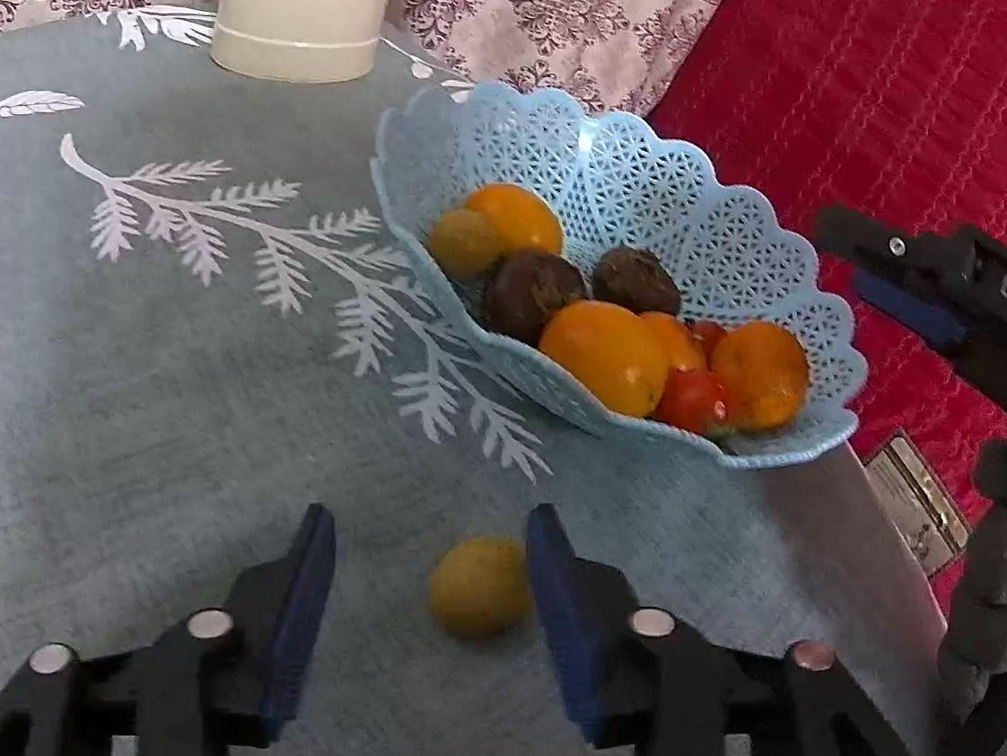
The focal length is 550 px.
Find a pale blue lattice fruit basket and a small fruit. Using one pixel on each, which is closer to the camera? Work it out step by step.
Pale blue lattice fruit basket: at (618, 184), depth: about 26.9 cm
Small fruit: at (599, 342), depth: about 15.3 cm
Depths: 15.3 < 26.9
Closer: small fruit
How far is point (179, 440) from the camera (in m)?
0.146
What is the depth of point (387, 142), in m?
0.185
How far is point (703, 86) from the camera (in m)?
0.869
